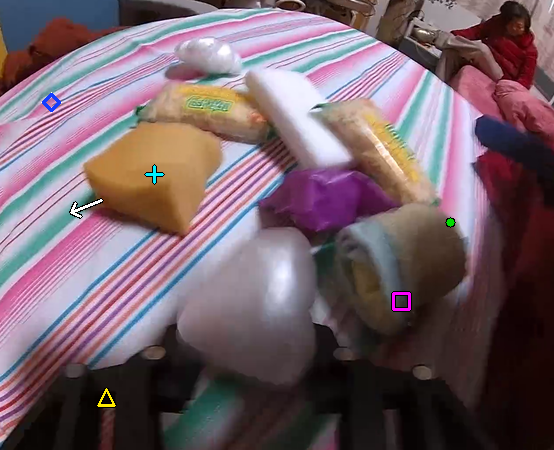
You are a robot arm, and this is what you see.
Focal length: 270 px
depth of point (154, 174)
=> 12.0 cm
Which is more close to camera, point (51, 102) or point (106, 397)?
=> Point (106, 397)
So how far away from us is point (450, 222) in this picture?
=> 12.4 cm
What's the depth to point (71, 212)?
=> 13.1 cm
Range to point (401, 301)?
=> 10.7 cm
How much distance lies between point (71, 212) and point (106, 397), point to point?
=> 12.1 cm
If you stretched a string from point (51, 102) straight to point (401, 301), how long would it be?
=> 32.1 cm
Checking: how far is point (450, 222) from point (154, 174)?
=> 15.5 cm
